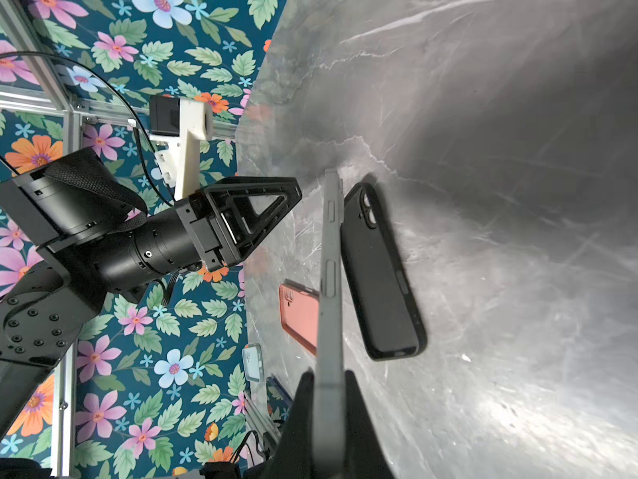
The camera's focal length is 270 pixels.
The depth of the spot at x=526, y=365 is 14.9 centimeters.
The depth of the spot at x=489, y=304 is 16.5 centimeters.
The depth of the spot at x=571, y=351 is 13.1 centimeters.
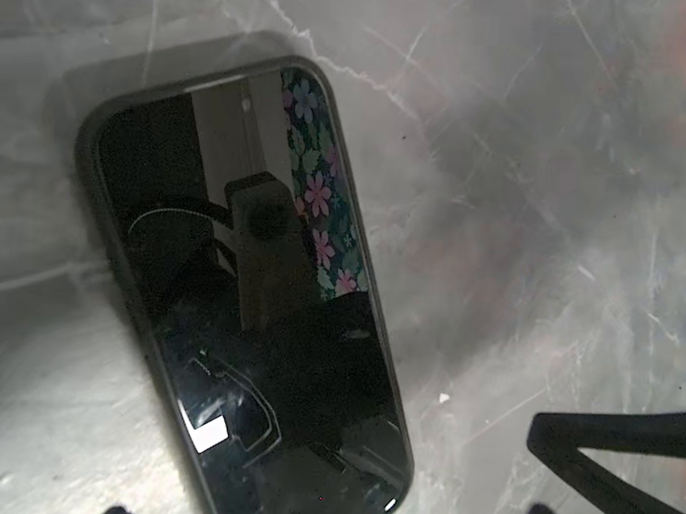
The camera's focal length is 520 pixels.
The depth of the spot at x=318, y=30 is 16.3 centimeters.
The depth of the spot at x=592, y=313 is 29.5 centimeters.
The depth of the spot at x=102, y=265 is 12.8 centimeters.
